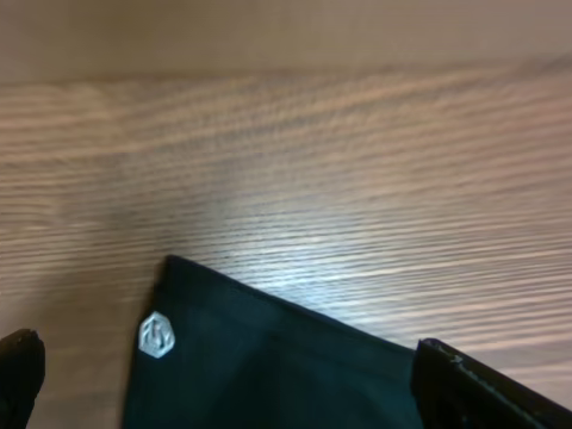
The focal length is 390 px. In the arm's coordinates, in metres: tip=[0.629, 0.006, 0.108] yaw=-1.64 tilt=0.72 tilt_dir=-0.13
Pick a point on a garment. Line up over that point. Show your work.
Garment: at (268, 367)
Where the gripper would land: (219, 336)
Error right in the picture ≈ 0.024 m
Error up in the picture ≈ -0.014 m
Picture right, in the arm's axes = (cos(yaw), sin(yaw)) = (cos(-1.64), sin(-1.64)) = (-0.069, -0.998)
Picture up, in the arm's axes = (-sin(yaw), cos(yaw)) = (0.998, -0.069)
Move = error right · picture right + error up · picture up = 0.024 · (-0.069, -0.998) + (-0.014) · (0.998, -0.069) = (-0.016, -0.023) m
Goal = tip + move = (0.629, 0.006) + (-0.016, -0.023) = (0.613, -0.017) m
Distance to move = √((-0.016)² + (-0.023)²) = 0.028 m
Lined up before the move (within 0.02 m)? 0.028 ≥ 0.02, so no
